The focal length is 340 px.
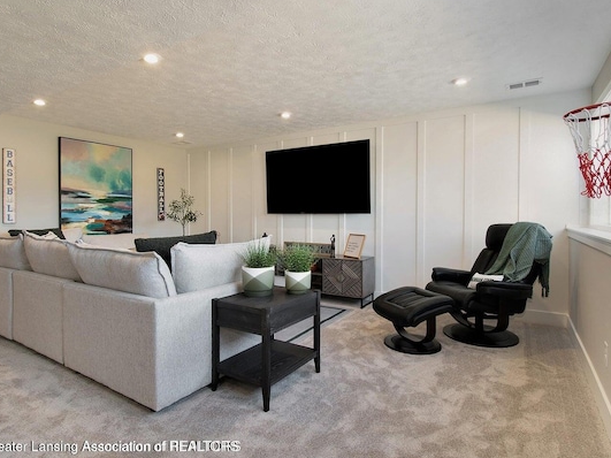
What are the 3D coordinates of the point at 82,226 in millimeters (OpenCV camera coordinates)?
(-3271, -45, 5073)

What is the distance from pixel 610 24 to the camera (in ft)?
7.17

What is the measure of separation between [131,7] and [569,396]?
3249 millimetres

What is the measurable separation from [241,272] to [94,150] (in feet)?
13.3

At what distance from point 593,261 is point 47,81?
13.0ft

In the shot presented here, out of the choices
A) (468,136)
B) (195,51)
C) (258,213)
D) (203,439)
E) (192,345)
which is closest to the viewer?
(203,439)

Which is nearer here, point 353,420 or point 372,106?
point 353,420

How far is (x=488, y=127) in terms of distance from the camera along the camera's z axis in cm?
386

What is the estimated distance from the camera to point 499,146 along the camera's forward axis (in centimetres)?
381

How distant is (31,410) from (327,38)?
3.02 meters

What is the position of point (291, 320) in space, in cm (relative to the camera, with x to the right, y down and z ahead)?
(-9, 60, 224)

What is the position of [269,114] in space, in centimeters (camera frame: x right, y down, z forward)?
(-45, -146, 430)

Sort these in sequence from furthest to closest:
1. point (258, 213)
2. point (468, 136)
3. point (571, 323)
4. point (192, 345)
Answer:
point (258, 213) → point (468, 136) → point (571, 323) → point (192, 345)

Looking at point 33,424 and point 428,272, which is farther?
point 428,272

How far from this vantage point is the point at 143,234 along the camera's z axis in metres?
5.78

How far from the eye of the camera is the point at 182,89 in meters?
3.41

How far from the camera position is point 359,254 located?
15.0ft

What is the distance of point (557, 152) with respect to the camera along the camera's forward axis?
11.6ft

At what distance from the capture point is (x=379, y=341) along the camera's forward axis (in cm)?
314

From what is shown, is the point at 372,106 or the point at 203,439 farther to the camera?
the point at 372,106

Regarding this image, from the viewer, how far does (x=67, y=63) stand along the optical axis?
6.70 feet

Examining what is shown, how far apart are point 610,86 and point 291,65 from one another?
2.52m

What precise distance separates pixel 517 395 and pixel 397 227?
8.48 feet
